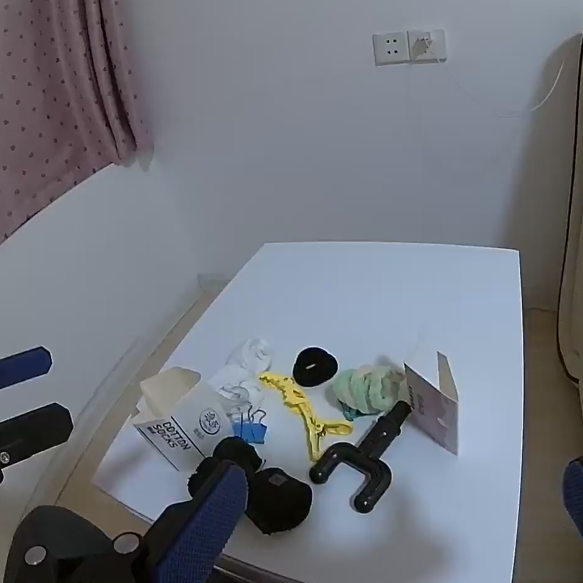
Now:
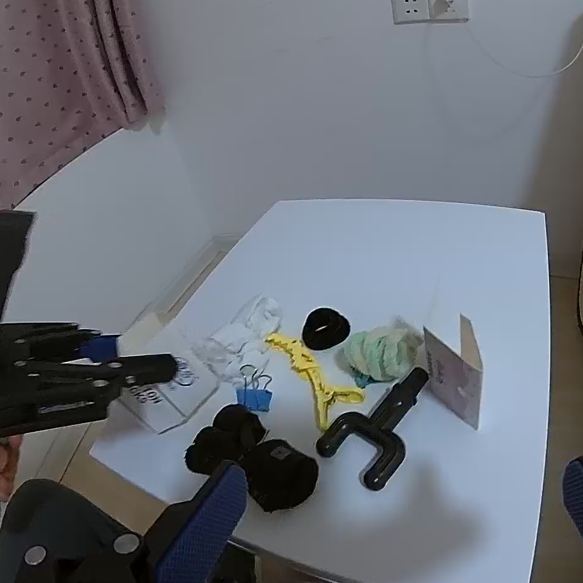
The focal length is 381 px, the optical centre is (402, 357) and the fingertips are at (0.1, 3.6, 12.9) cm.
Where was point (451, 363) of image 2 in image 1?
[430, 396]
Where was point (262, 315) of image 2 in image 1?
[255, 355]
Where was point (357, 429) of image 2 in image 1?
[346, 458]
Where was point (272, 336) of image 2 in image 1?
[264, 374]
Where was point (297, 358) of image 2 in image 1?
[289, 394]
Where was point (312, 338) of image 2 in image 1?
[302, 375]
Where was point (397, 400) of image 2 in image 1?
[382, 431]
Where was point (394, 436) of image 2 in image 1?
[381, 464]
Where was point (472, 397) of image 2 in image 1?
[450, 426]
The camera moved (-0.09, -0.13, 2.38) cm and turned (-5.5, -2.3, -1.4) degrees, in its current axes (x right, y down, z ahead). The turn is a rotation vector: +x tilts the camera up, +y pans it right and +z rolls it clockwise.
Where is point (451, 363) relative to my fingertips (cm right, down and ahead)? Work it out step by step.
In image 1: (430, 396)
Lens distortion: small
Corrected for the turn = (430, 396) rotated by (5.5, 2.3, 1.4) degrees = (445, 360)
Disparity in x = 445 - 451 = -6 px, too small to triangulate
Depth ~ 20.5 cm
Right of the camera = (x - centre x) * depth / focal length = (451 - 402) * 20.5 / 381 = 2.6 cm
Down from the camera = (y - centre y) * depth / focal length = (363 - 357) * 20.5 / 381 = 0.3 cm
From the fingertips = (right, down, depth) - fingertips = (2.6, 0.3, 20.5) - (0.1, 3.6, 12.9) = (2.5, -3.3, 7.6) cm
Would closing now pinch that exact spot? no
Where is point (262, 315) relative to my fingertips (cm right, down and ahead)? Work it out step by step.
In image 1: (255, 355)
Lens distortion: small
Corrected for the turn = (255, 355) rotated by (5.5, 2.3, 1.4) degrees = (272, 315)
Disparity in x = 272 - 262 = 10 px
Pixels from centre = 272 - 402 = -130 px
Depth = (focal length * move right - pixels from centre * move ahead) / disparity = (381 * (-0.09) - (-130) * 2.38) / 10 = (-34.29 - (-309.4)) / 10 = 275.11 / 10 = 27.5 cm
Right of the camera ~ -10.7 cm
Down from the camera ~ -3.2 cm
From the fingertips = (right, down, depth) - fingertips = (-10.7, -3.2, 27.5) - (0.1, 3.6, 12.9) = (-10.8, -6.8, 14.6) cm
Would closing now pinch that exact spot? no
